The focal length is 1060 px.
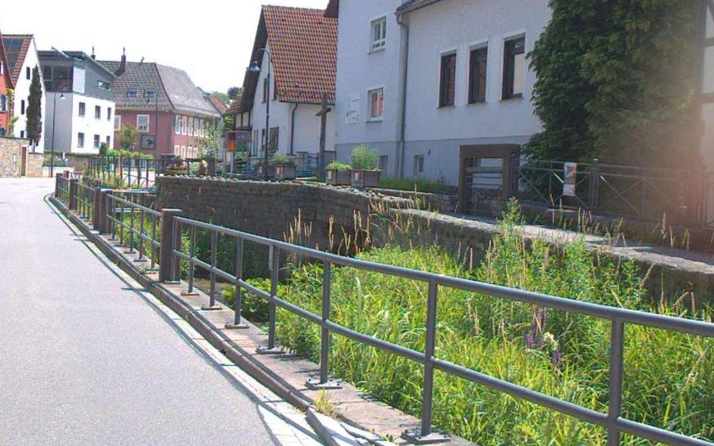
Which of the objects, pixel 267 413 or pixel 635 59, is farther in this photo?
pixel 635 59

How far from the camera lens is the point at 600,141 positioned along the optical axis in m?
25.0

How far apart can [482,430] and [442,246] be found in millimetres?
7712

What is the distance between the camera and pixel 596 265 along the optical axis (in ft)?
35.4

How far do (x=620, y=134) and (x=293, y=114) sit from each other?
1225 inches

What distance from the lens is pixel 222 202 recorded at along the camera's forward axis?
84.1ft

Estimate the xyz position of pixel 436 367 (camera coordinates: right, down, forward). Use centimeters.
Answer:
(49, 87, 677)

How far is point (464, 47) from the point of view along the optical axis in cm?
3526

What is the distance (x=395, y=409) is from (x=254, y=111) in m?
55.5

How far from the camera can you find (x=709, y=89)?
2171 cm

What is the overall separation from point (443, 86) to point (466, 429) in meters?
30.8

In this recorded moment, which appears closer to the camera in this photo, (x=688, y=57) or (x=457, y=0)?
(x=688, y=57)

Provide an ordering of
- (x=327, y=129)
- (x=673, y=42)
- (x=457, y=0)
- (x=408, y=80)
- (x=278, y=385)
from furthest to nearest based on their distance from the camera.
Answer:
(x=327, y=129) → (x=408, y=80) → (x=457, y=0) → (x=673, y=42) → (x=278, y=385)

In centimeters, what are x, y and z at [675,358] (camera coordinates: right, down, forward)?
(297, 121, 1027)

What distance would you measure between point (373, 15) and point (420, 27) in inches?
180

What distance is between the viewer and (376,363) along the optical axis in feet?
28.7

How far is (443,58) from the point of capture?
37242mm

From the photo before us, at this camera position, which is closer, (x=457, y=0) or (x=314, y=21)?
(x=457, y=0)

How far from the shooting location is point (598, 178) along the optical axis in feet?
79.0

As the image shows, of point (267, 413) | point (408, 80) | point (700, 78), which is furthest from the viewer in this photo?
point (408, 80)

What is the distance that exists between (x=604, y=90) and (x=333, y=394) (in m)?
18.6

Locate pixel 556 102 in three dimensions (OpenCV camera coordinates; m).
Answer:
(4.82, -2.79, 26.25)

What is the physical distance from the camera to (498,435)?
23.3ft
